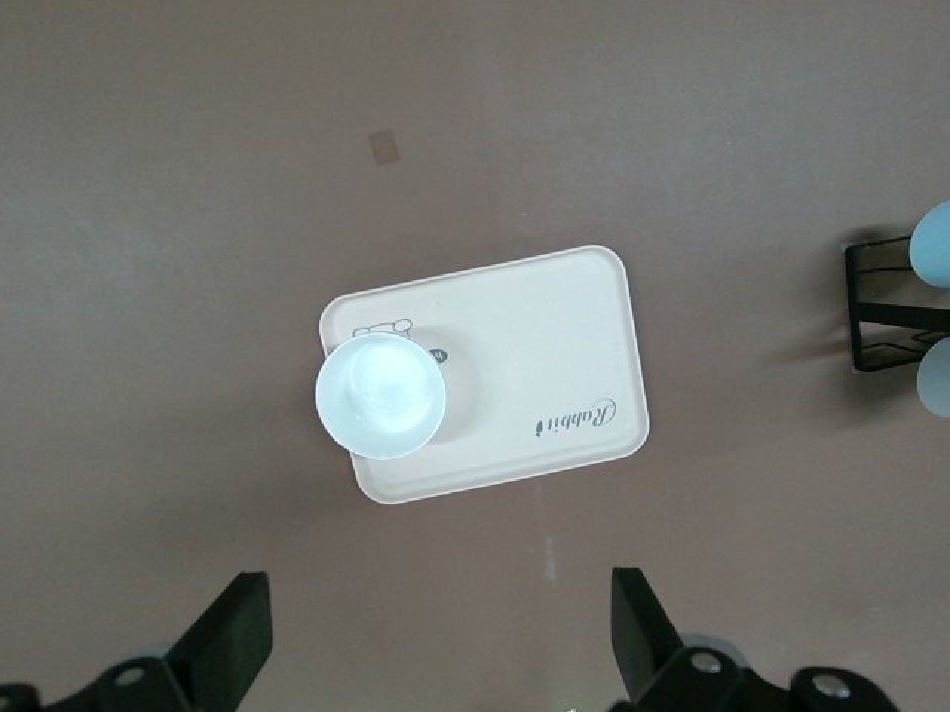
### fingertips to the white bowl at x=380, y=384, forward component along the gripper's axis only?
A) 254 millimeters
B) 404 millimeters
B)

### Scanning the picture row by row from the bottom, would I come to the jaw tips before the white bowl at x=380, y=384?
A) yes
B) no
A)

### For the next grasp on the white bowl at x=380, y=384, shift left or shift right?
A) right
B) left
B)

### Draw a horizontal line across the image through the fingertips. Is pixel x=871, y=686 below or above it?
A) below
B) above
A)

